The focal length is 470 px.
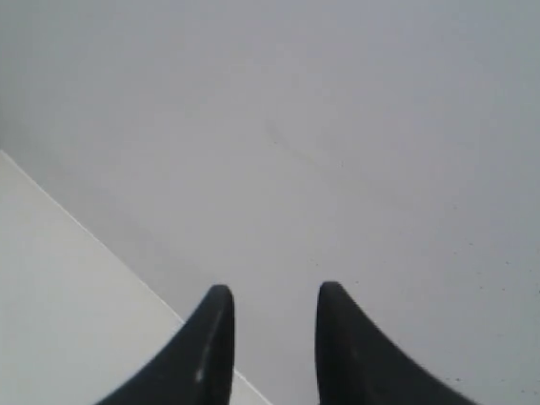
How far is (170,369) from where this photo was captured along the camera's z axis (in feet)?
0.259

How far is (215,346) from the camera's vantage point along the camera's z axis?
0.088m

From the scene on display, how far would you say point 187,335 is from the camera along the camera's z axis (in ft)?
0.295

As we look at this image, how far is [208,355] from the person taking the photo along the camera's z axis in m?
0.083

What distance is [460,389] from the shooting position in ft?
1.244

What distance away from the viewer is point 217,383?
91mm

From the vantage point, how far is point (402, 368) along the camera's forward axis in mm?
78

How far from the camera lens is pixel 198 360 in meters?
0.081

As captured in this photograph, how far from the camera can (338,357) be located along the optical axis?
88 millimetres
